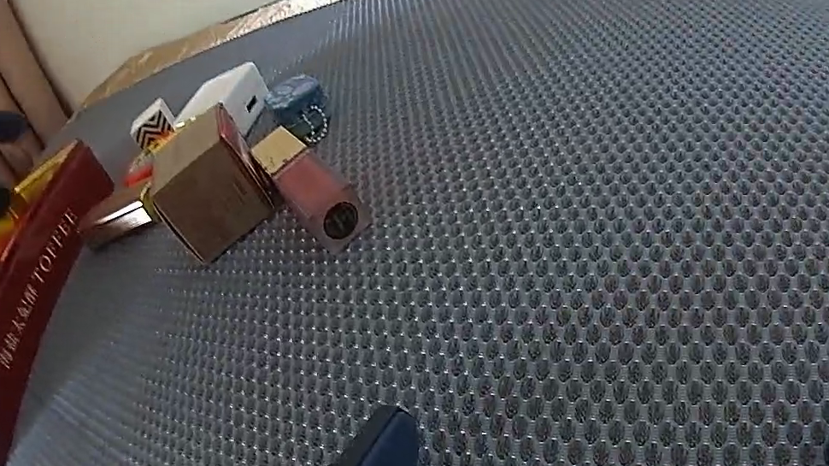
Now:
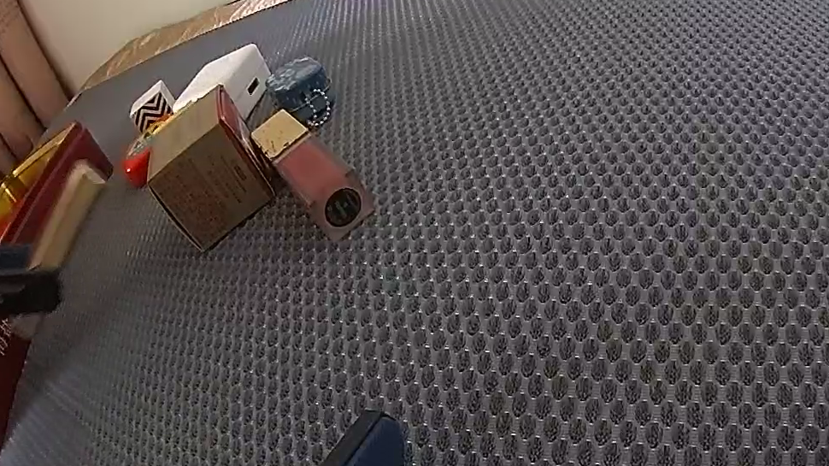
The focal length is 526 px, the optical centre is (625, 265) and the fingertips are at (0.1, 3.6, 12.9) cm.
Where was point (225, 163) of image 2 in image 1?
[225, 178]
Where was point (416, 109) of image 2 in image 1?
[411, 124]
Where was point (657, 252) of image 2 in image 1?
[644, 258]
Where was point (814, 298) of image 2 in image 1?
[796, 299]
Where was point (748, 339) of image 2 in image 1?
[732, 339]
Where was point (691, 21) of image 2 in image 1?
[679, 32]
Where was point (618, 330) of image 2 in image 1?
[606, 333]
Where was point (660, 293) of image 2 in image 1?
[646, 297]
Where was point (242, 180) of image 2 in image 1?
[242, 195]
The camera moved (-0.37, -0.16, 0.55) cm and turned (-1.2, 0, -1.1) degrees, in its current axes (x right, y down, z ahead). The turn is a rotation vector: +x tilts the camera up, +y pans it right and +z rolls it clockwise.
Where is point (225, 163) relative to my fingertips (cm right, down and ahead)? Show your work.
Same point in image 1: (225, 178)
Lens distortion: too large to triangulate
Depth ≈ 16.1 cm
Right of the camera ≈ -15.9 cm
Down from the camera ≈ -4.1 cm
From the fingertips = (right, down, depth) − fingertips = (-15.9, -4.1, 16.1) − (0.1, 3.6, 12.9) = (-16.0, -7.7, 3.2) cm
Between the fingers? no
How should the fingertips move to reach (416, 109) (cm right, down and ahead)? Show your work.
Same point in image 1: (411, 124)
Lens distortion: too large to triangulate
Depth ≈ 21.6 cm
Right of the camera ≈ -9.4 cm
Down from the camera ≈ -7.0 cm
From the fingertips = (right, down, depth) − fingertips = (-9.4, -7.0, 21.6) − (0.1, 3.6, 12.9) = (-9.5, -10.6, 8.7) cm
Between the fingers? no
